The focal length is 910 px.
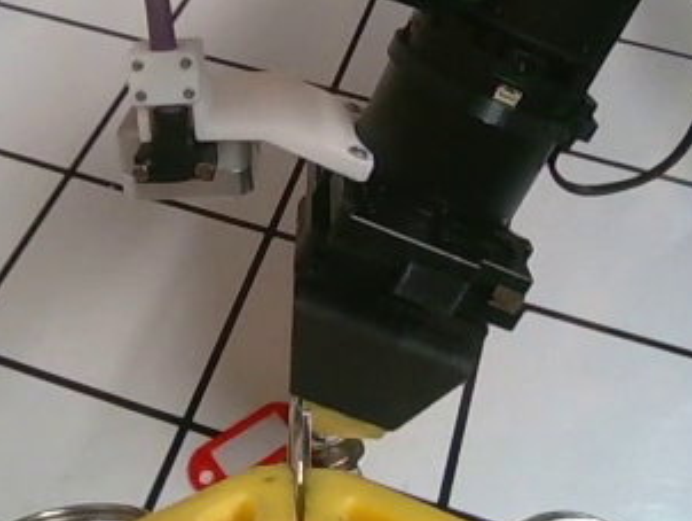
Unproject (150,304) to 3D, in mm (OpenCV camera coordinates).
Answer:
(-83, 18, 379)

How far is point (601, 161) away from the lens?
17.97 inches

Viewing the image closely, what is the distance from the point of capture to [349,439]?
0.33 m

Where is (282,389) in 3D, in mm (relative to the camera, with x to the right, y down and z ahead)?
(-25, 50, 363)

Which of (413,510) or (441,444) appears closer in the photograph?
(413,510)

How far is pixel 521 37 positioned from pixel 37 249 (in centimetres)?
25.2

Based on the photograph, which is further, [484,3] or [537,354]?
[537,354]

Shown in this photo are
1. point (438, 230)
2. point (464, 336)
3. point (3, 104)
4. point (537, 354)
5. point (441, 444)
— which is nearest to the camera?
point (438, 230)

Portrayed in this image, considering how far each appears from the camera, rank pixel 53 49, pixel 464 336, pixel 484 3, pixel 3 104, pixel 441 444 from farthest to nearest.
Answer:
1. pixel 53 49
2. pixel 3 104
3. pixel 441 444
4. pixel 464 336
5. pixel 484 3

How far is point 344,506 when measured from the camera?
3.32 inches

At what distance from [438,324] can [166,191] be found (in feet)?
0.29

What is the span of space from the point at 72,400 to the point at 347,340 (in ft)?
0.47

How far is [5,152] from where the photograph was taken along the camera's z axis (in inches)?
16.57

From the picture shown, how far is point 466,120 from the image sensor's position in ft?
0.74

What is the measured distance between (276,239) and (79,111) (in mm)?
126

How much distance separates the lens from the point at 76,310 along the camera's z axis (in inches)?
14.72

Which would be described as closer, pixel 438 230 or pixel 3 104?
pixel 438 230

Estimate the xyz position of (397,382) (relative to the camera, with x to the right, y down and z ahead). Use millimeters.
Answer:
(15, 36, 274)

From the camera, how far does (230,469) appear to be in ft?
1.11

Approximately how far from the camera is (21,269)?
1.255 feet

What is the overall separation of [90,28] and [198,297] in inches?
7.41

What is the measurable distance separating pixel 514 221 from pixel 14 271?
0.23m

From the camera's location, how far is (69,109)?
44.3 cm
